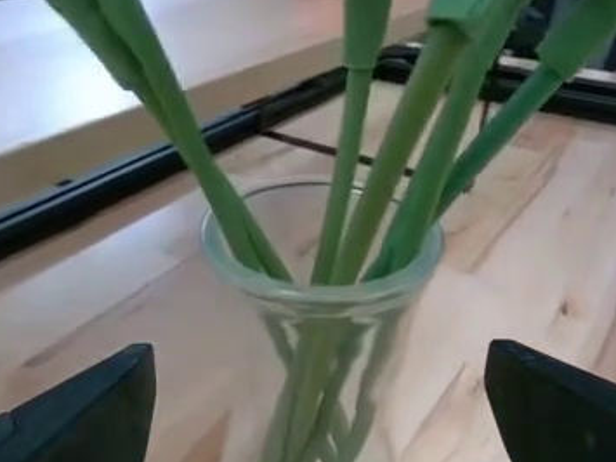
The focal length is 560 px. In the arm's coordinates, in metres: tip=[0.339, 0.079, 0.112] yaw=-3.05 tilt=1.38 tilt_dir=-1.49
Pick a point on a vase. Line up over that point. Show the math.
Vase: at (313, 384)
Where the gripper would land: (326, 367)
Offset right in the picture ≈ -0.003 m
Offset up in the picture ≈ 0.002 m
Picture right, in the arm's axes = (cos(yaw), sin(yaw)) = (cos(-3.05), sin(-3.05)) = (-0.996, -0.091)
Picture up, in the arm's axes = (-sin(yaw), cos(yaw)) = (0.091, -0.996)
Move = offset right × picture right + offset up × picture up = -0.003 × (-0.996, -0.091) + 0.002 × (0.091, -0.996) = (0.003, -0.002) m
Target = tip + move = (0.339, 0.079) + (0.003, -0.002) = (0.342, 0.077) m
Distance to move = √(0.003² + (-0.002)²) = 0.004 m
Lined up to begin with (within 0.02 m)? 0.004 < 0.02, so yes
